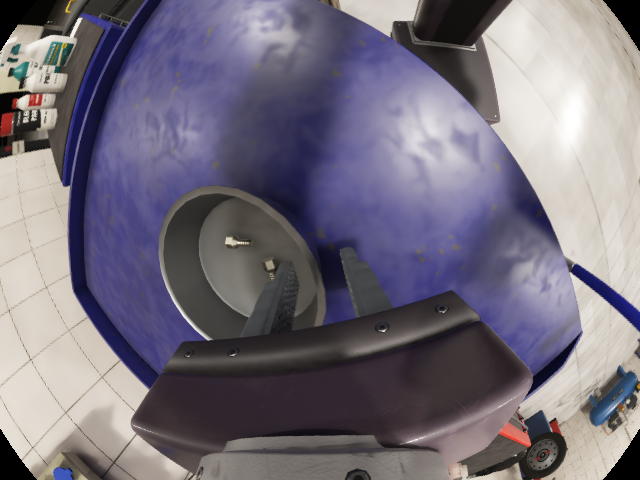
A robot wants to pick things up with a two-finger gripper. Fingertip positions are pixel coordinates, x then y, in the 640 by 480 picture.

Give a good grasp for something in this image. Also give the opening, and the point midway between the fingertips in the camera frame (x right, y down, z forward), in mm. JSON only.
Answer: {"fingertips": [[243, 225], [244, 255]], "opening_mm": 35, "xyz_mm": [-82, 1, 232]}

